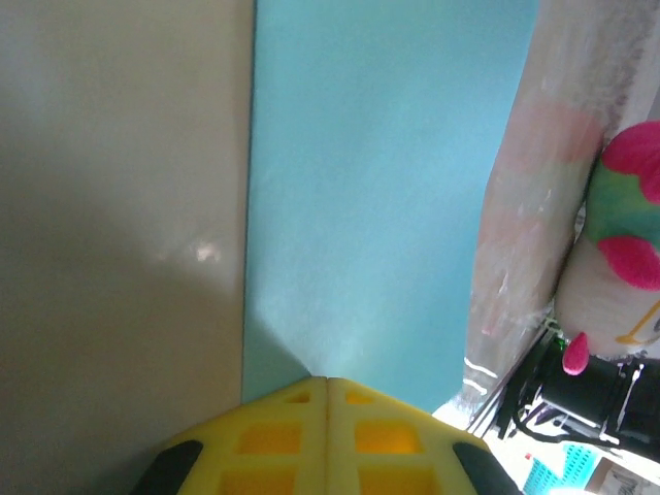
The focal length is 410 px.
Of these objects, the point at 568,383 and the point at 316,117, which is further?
the point at 568,383

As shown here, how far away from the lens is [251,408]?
2.97 inches

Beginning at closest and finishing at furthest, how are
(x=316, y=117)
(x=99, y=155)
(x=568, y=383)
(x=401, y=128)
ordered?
(x=99, y=155)
(x=316, y=117)
(x=401, y=128)
(x=568, y=383)

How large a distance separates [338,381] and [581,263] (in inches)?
12.41

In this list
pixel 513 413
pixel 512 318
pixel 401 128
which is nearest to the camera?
pixel 401 128

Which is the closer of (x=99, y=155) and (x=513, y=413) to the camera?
(x=99, y=155)

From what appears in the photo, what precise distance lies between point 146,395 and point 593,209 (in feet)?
1.125

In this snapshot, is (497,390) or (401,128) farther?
(497,390)

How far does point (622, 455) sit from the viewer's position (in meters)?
0.336

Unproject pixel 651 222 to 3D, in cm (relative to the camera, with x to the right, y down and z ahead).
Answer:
(22.7, -2.0, 27.8)

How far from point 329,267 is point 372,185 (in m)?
0.020

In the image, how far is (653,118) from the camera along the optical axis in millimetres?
543

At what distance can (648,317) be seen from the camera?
0.958 ft

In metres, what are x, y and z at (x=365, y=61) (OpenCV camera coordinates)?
(0.007, -0.034, 0.071)

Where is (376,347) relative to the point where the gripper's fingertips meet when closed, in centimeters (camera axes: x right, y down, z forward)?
(1.4, -0.7, 2.0)

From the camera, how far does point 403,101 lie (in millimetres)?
84

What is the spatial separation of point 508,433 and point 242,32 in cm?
43.6

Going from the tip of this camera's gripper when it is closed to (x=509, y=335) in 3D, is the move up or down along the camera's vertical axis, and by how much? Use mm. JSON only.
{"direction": "down", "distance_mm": 21}

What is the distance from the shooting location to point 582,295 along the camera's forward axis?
1.047 feet

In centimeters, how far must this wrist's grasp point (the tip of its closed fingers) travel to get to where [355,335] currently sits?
1.7

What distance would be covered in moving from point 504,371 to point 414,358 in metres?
0.197

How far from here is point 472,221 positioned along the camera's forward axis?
139 mm

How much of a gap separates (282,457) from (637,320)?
1.097ft

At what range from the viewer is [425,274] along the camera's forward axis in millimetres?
122

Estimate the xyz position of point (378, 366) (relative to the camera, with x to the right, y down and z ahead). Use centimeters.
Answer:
(1.6, 3.4, 11.8)

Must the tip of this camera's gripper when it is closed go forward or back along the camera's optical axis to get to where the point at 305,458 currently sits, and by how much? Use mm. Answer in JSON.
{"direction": "back", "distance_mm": 34}

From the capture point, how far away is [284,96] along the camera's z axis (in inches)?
2.36
